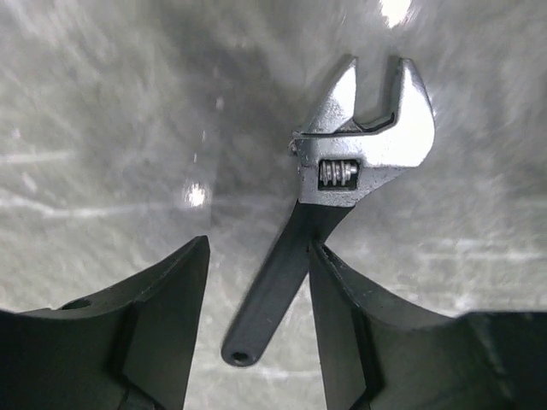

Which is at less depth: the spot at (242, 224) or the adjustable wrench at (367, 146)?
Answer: The adjustable wrench at (367, 146).
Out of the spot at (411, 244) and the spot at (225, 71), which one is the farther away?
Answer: The spot at (411, 244).
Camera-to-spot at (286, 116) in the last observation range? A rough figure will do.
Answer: About 129 millimeters.
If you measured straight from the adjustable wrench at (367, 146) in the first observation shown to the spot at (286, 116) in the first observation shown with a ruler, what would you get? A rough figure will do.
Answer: About 33 millimeters.
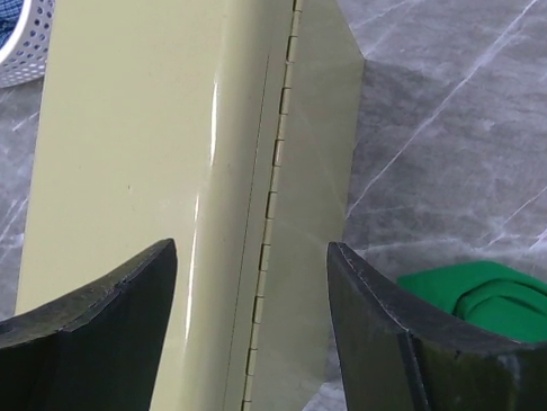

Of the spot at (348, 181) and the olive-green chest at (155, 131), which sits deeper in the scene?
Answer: The spot at (348, 181).
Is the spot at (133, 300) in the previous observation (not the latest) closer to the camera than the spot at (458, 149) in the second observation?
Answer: Yep.
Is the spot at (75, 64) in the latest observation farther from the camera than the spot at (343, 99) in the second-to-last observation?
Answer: Yep.
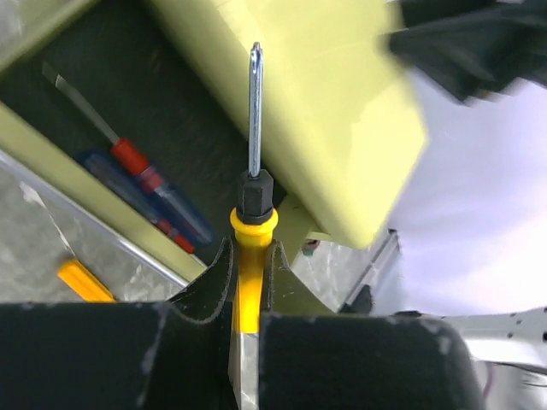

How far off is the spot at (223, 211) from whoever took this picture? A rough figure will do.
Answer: About 299 millimeters.
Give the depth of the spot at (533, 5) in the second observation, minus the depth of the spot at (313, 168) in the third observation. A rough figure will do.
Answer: 103 millimeters.
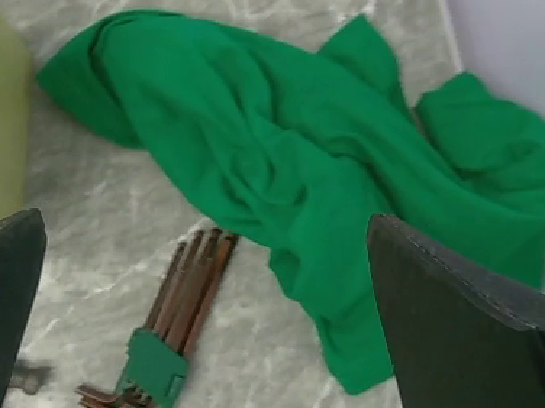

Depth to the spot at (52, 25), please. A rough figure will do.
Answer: About 424 millimeters.
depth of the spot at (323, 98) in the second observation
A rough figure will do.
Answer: About 272 millimeters.
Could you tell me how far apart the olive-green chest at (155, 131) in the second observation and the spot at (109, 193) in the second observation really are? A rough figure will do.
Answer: About 42 millimeters.
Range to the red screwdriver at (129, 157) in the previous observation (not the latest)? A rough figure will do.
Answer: About 217 millimeters.
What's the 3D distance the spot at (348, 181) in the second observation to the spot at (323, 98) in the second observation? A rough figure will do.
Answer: About 111 millimeters.
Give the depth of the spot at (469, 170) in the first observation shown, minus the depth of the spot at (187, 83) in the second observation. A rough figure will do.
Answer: -66 millimeters.
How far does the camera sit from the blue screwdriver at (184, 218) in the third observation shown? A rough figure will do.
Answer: About 246 millimeters.
